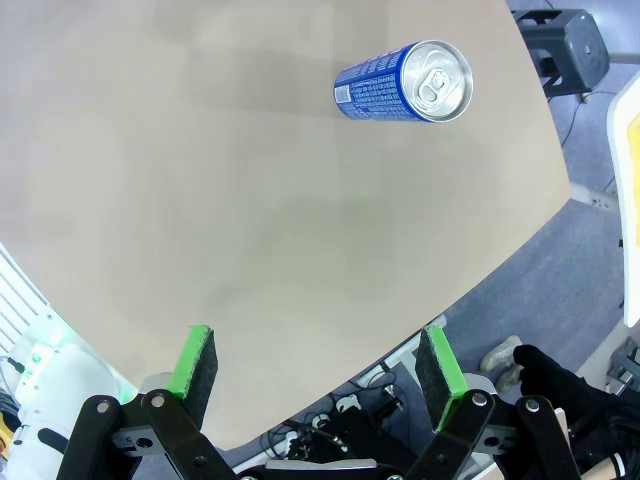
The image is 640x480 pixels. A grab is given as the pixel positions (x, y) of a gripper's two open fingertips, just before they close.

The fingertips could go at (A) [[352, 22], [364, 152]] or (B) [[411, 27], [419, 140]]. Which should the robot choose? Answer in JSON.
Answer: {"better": "B", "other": "slips"}

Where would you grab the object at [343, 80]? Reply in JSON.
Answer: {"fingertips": [[401, 32], [422, 135]]}

